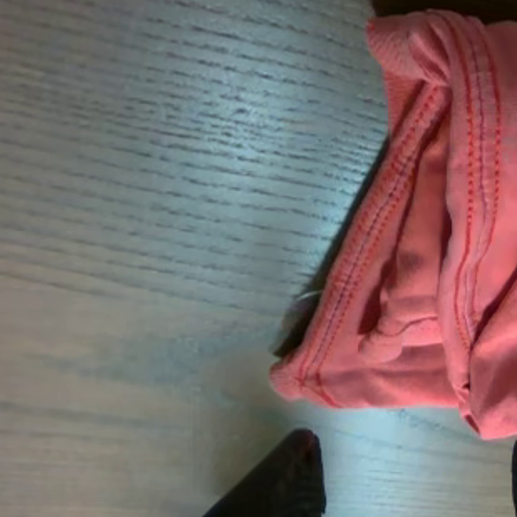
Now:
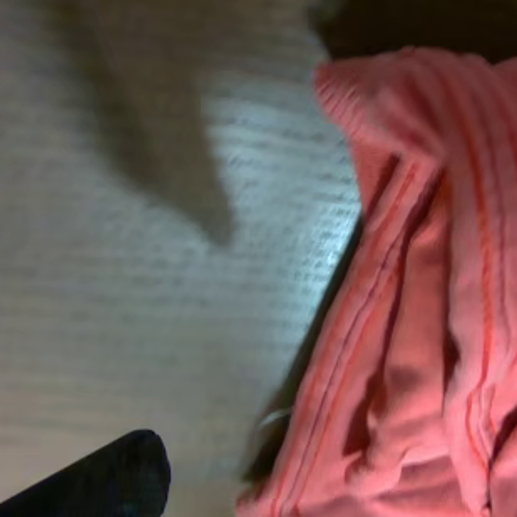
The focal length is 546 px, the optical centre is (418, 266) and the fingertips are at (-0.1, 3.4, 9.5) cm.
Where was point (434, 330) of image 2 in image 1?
[435, 224]
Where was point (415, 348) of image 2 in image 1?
[421, 238]
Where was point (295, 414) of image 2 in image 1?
[325, 290]
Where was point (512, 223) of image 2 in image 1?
[488, 121]
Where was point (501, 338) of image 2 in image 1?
[479, 211]
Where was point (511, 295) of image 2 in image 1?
[486, 174]
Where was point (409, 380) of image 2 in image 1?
[414, 262]
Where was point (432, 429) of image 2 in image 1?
[429, 307]
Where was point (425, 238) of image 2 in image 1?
[433, 151]
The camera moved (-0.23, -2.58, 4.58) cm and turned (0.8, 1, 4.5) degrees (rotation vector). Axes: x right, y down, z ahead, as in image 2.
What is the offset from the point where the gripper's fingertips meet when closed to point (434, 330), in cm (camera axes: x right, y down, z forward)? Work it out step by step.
Match in image 1: (435, 224)
Lens distortion: small
With the camera's turn undone = (435, 224) rotated by (-0.8, -1, -4.5) degrees = (422, 231)
Shift in y = 231 - 330 = -99 px
Pixels from centre = 231 - 266 = -35 px
Depth = (focal length * move down - pixels from centre * move ahead) / shift = (546 * (-2.58) - (-35) * 4.58) / (-99) = (-1408.68 - (-160.3)) / (-99) = -1248.38 / (-99) = 12.6 cm
Right of the camera = (x - centre x) * depth / focal length = (434 - 418) * 12.6 / 546 = 0.4 cm
Down from the camera = (y - centre y) * depth / focal length = (330 - 266) * 12.6 / 546 = 1.5 cm
From the fingertips = (right, down, depth) - fingertips = (0.4, 1.5, 12.6) - (-0.1, 3.4, 9.5) = (0.5, -1.9, 3.1) cm
Between the fingers? no
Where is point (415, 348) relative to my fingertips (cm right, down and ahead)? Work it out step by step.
Match in image 1: (421, 238)
Lens distortion: small
With the camera's turn undone = (421, 238) rotated by (-0.8, -1, -4.5) degrees = (410, 246)
Shift in y = 246 - 348 = -102 px
Pixels from centre = 246 - 266 = -20 px
Depth = (focal length * move down - pixels from centre * move ahead) / shift = (546 * (-2.58) - (-20) * 4.58) / (-102) = (-1408.68 - (-91.6)) / (-102) = -1317.08 / (-102) = 12.9 cm
Right of the camera = (x - centre x) * depth / focal length = (415 - 418) * 12.9 / 546 = -0.1 cm
Down from the camera = (y - centre y) * depth / focal length = (348 - 266) * 12.9 / 546 = 1.9 cm
From the fingertips = (right, down, depth) - fingertips = (-0.1, 1.9, 12.9) - (-0.1, 3.4, 9.5) = (0.0, -1.5, 3.4) cm
Between the fingers? no
